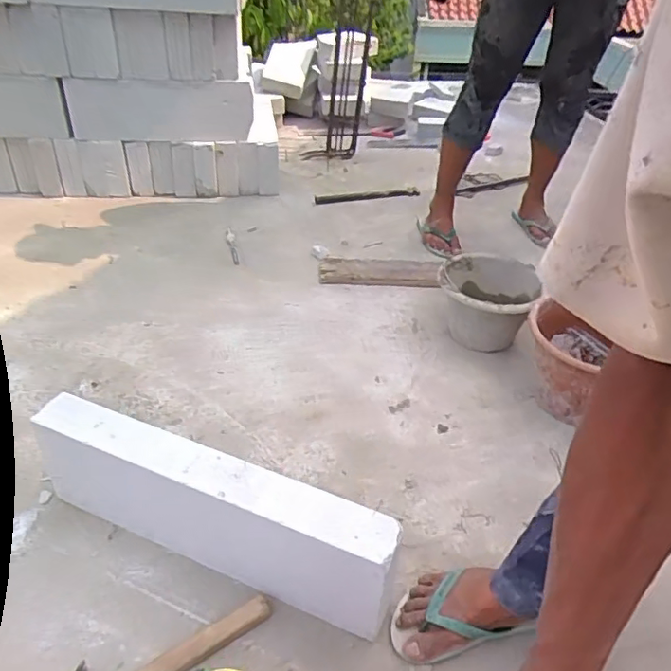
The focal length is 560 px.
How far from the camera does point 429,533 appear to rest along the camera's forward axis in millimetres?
968

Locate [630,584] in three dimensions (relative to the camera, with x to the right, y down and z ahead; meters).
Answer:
(0.182, 0.153, 0.347)

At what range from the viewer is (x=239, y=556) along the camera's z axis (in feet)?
2.737

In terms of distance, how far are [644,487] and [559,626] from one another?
0.102 metres

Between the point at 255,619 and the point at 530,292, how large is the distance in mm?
973

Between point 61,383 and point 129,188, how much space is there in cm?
107.7

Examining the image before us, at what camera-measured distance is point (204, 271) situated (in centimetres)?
163.5

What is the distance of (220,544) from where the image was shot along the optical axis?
83.8 cm

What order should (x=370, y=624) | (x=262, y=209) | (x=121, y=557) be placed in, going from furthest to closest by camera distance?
(x=262, y=209) > (x=121, y=557) > (x=370, y=624)

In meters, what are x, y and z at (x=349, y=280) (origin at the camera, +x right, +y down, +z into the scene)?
(0.039, -0.158, 1.606)

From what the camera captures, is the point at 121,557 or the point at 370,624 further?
the point at 121,557

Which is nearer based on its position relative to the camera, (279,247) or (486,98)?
(486,98)

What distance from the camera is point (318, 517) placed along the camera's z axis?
0.754 meters

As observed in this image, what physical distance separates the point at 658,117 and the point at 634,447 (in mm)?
205

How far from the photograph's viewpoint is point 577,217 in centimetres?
27.4

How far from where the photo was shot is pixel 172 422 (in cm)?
115.8

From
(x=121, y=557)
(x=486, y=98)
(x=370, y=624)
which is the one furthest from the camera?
(x=486, y=98)

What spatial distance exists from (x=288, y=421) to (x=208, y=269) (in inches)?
26.20

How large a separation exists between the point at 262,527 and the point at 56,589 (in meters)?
0.359

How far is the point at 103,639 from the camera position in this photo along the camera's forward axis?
799 mm

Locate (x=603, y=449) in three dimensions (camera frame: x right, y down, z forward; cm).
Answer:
(16.0, 6.8, 33.7)

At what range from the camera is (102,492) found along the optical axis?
91.7 cm

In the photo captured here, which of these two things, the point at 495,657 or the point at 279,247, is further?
the point at 279,247
